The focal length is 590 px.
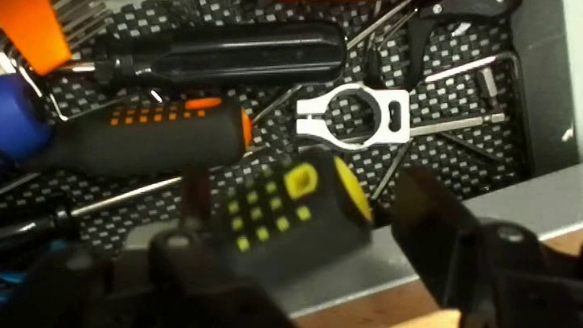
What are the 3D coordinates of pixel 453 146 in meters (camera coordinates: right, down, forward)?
(0.088, -0.009, 0.339)

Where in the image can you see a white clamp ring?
(352, 115)

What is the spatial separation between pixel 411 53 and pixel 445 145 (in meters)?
0.058

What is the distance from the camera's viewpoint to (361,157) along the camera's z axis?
0.335m

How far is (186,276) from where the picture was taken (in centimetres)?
10.2

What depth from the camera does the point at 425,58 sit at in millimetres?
320

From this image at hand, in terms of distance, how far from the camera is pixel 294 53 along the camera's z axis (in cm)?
28.6

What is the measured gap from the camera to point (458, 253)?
0.425ft

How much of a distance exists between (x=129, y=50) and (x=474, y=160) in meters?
0.196

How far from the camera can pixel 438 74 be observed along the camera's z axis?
0.324 metres

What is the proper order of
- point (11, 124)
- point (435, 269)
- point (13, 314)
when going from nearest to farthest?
point (13, 314) → point (435, 269) → point (11, 124)

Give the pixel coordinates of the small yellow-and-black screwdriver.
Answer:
(297, 208)

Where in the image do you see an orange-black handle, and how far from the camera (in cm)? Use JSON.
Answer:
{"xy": [165, 131], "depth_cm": 26.9}

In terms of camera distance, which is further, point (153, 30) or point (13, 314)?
point (153, 30)

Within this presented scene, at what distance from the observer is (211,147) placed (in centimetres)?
27.2

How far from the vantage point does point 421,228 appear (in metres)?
0.148

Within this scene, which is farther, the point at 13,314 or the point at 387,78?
the point at 387,78

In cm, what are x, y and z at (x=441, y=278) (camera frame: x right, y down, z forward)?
(3.3, 2.6, 13.6)
